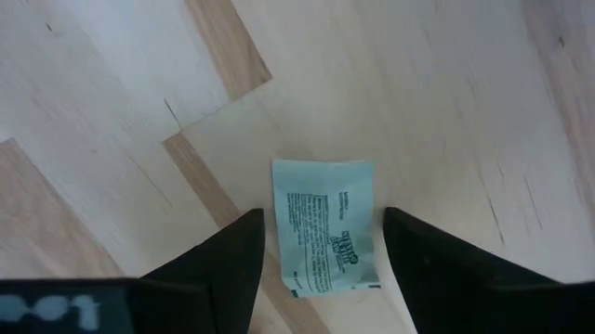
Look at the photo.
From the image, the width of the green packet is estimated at 30 mm.
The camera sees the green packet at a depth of 94 mm.
